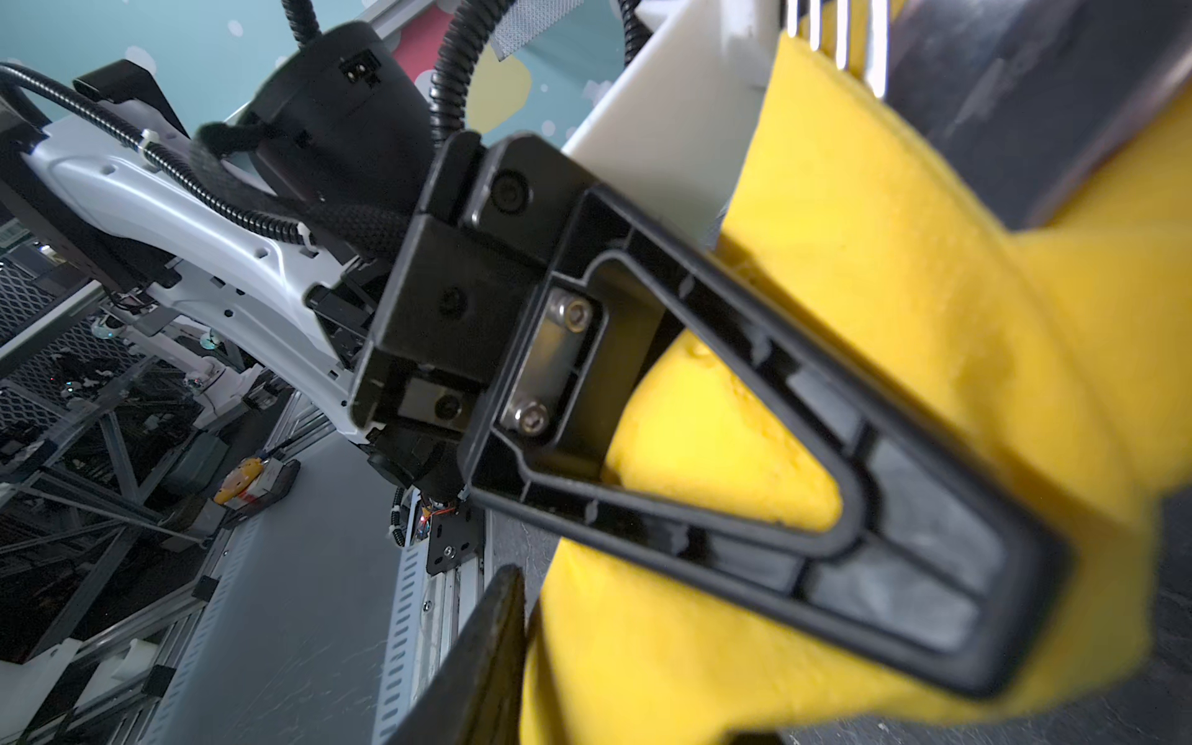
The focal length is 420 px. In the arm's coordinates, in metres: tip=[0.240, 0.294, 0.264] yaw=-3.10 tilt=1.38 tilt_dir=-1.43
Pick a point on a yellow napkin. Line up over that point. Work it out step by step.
Yellow napkin: at (1028, 332)
Where the gripper would land: (581, 594)
Error right in the image ≈ 0.074 m
Error up in the image ≈ -0.008 m (measured parallel to the ground, though from here the point appears above the landing spot)
Image right, in the arm's axes = (cos(yaw), sin(yaw)) = (cos(-3.10), sin(-3.10)) = (-0.999, -0.042)
Image up, in the arm's axes = (-sin(yaw), cos(yaw)) = (0.042, -0.999)
Move = error right · image right + error up · image up = 0.074 · (-0.999, -0.042) + (-0.008) · (0.042, -0.999) = (-0.074, 0.005) m
New position = tip + move = (0.240, 0.294) + (-0.074, 0.005) = (0.166, 0.299) m
Length of the move = √((-0.074)² + 0.005²) = 0.074 m
Lined up already (within 0.02 m)? 0.074 ≥ 0.02, so no
